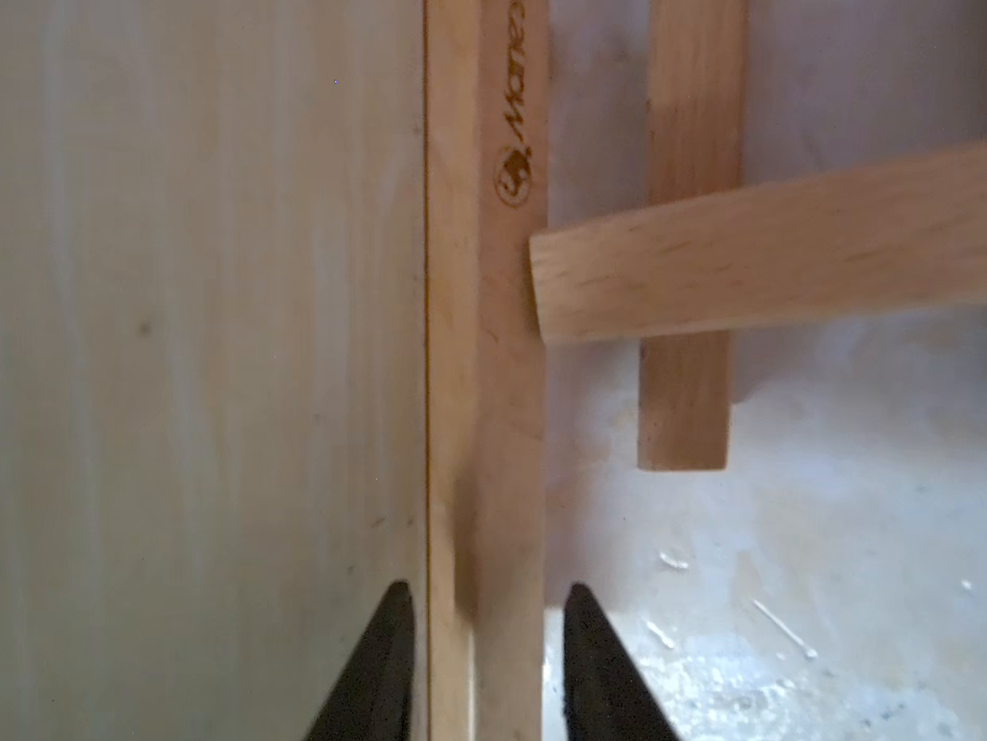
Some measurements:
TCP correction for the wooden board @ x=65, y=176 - 1.9 in to the left, then 2.9 in up
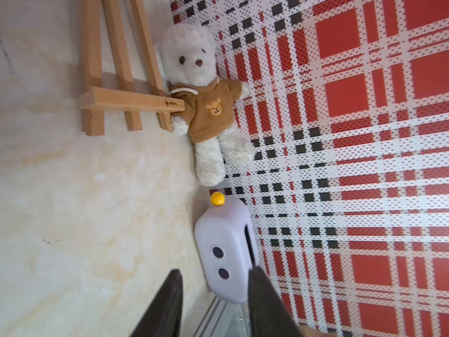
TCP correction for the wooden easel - 5.3 in to the left, then 1.1 in up
